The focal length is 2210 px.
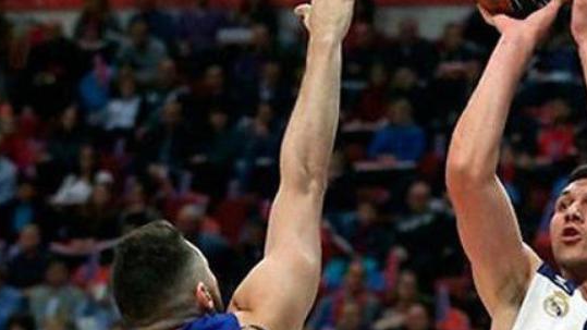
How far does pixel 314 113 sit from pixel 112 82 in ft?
54.5

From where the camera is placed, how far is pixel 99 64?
23081 millimetres

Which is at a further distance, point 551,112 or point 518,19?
point 551,112

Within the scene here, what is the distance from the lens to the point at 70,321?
19.2 m

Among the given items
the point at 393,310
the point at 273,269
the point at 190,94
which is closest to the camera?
the point at 273,269

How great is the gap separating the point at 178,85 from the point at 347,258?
3.83 m

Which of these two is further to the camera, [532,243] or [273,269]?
[532,243]

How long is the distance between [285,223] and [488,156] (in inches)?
27.3

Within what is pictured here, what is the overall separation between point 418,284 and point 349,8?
12062mm

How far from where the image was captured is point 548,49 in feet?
68.6

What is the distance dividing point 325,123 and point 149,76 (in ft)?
54.0

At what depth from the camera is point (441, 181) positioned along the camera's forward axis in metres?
19.8

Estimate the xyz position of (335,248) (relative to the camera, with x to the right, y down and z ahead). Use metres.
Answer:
(0.37, 0.74, 19.38)

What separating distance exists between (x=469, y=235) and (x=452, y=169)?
21 cm

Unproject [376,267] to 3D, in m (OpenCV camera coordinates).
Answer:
(0.71, 0.88, 18.97)

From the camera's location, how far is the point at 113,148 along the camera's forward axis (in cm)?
2208

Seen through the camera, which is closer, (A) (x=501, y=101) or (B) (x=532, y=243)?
(A) (x=501, y=101)

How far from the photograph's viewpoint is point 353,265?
18451 millimetres

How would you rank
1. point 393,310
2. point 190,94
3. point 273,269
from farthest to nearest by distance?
point 190,94 > point 393,310 > point 273,269

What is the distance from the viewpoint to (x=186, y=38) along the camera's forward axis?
2328 cm

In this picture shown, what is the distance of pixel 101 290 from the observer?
19254 mm

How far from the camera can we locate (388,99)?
21.1 m

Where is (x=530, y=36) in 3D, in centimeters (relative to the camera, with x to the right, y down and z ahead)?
(73, -39, 677)
